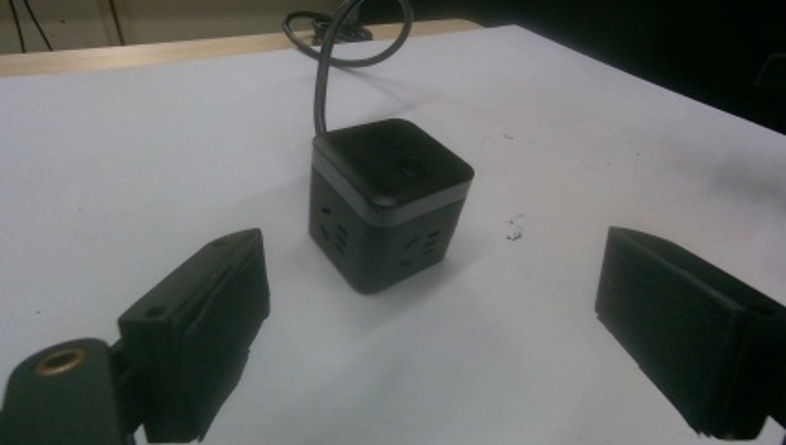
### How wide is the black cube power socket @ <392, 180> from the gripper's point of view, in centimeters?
7 cm

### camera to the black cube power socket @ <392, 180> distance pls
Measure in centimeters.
17 cm

